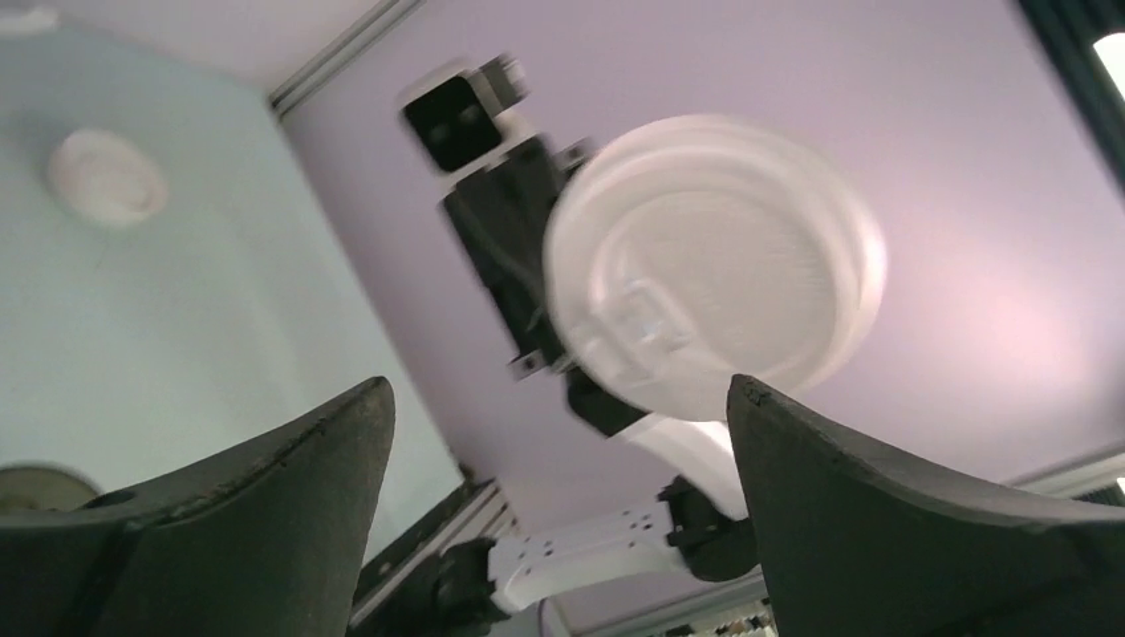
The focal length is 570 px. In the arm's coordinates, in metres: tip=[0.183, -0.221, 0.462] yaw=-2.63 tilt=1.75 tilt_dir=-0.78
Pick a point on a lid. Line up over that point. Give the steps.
Lid: pixel (717, 252)
Going straight down, the gripper lands: below the image
Offset right in the image ≈ -0.005 m
Offset up in the image ≈ 0.013 m
Image right, in the arm's axes = (cos(yaw), sin(yaw)) = (cos(-2.63), sin(-2.63)) = (-0.872, -0.490)
Image up, in the arm's axes = (-sin(yaw), cos(yaw)) = (0.490, -0.872)
Move = offset right * image right + offset up * image up = -0.005 * (-0.872, -0.490) + 0.013 * (0.490, -0.872) = (0.011, -0.009) m
Target = tip + move = (0.183, -0.221) + (0.011, -0.009) = (0.194, -0.230) m
Distance to move = sqrt(0.011^2 + (-0.009)^2) = 0.014 m
Lined up already (within 0.02 m)? 0.014 < 0.02, so yes
